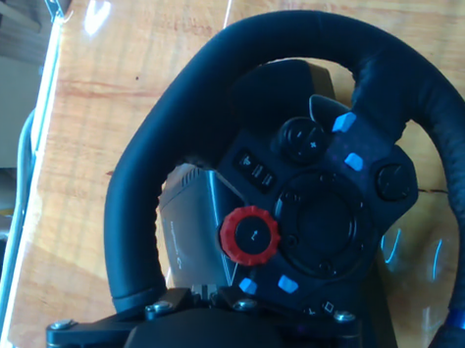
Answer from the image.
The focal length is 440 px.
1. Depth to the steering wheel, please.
25.0 cm
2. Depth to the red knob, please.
26.0 cm
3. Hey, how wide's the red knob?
3.5 cm
